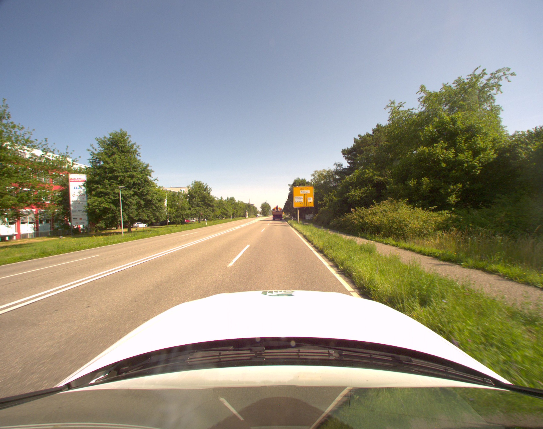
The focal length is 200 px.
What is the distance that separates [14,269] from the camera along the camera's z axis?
718cm

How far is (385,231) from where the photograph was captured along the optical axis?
12006 millimetres

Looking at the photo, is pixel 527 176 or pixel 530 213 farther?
pixel 527 176

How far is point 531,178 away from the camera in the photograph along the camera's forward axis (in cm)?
1039

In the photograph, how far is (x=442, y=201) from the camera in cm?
1429

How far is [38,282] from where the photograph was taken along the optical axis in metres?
5.09

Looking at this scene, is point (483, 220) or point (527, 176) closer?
point (483, 220)

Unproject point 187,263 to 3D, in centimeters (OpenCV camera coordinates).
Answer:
(-278, 158, 647)

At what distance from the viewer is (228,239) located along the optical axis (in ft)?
41.8

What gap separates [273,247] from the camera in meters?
9.26

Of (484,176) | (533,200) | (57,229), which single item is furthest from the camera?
(57,229)

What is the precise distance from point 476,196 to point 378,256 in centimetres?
1369

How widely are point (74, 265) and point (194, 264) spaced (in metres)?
4.51

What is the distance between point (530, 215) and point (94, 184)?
3930 centimetres

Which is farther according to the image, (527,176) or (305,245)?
(527,176)

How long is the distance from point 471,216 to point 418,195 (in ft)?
17.3

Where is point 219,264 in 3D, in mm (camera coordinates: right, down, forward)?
(-1734, 1562, 6300)

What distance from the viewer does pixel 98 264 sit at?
22.4ft

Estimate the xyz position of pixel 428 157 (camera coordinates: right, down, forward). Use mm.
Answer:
(11319, -4068, 14995)

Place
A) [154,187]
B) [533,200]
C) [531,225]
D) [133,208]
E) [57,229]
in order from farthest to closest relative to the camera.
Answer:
[57,229] → [154,187] → [133,208] → [533,200] → [531,225]

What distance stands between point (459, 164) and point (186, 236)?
2043 cm

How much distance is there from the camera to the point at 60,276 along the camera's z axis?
555 cm

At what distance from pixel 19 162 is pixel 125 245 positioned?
12137 mm
